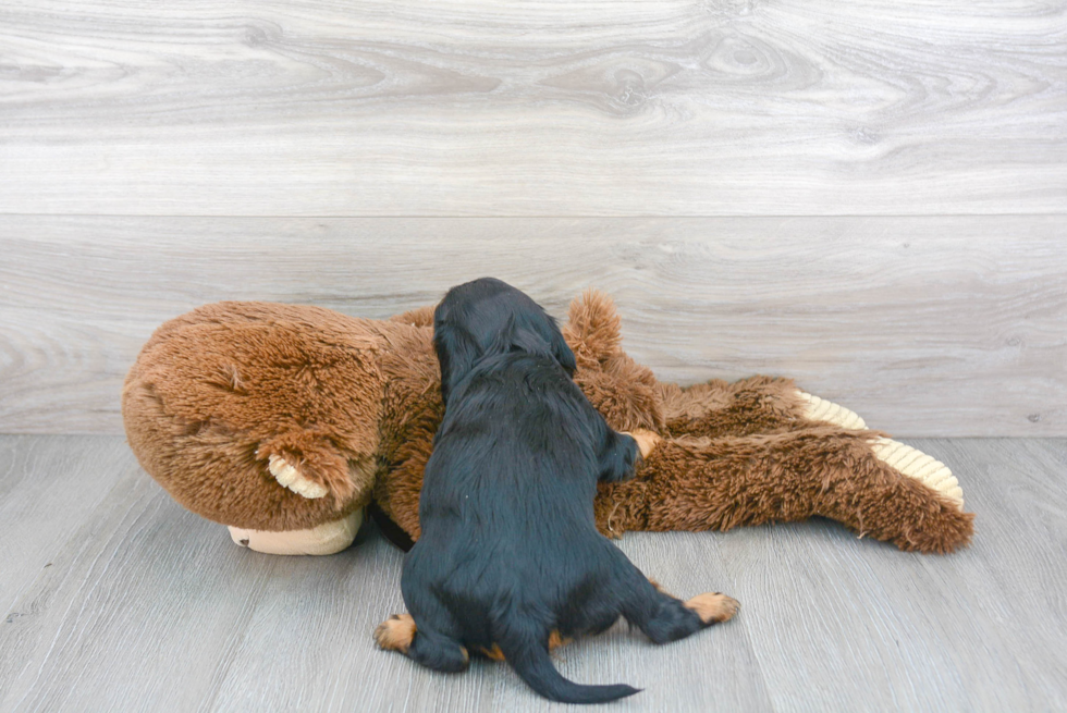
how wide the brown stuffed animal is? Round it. 22 centimeters wide.
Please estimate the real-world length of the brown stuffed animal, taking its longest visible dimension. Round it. It comes to about 64 centimeters.
